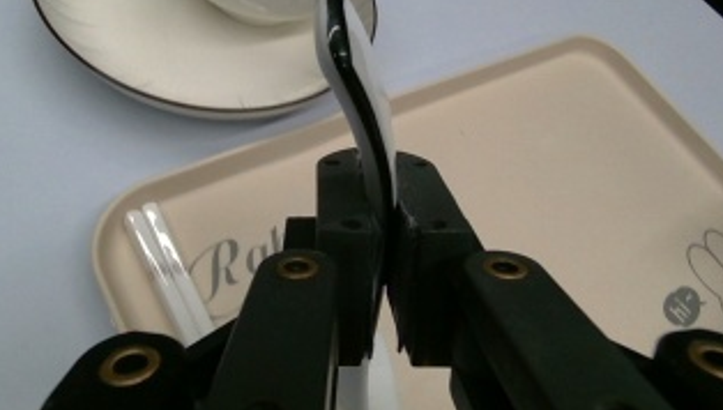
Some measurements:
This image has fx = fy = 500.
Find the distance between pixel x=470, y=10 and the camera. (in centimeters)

approx. 37.1 cm

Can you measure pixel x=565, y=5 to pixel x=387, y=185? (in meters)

approx. 0.394 m

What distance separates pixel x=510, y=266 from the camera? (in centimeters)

approx. 7.8 cm

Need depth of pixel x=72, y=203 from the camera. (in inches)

approx. 8.5 in

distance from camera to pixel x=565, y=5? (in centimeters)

approx. 41.4 cm

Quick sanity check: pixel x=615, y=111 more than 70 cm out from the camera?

no

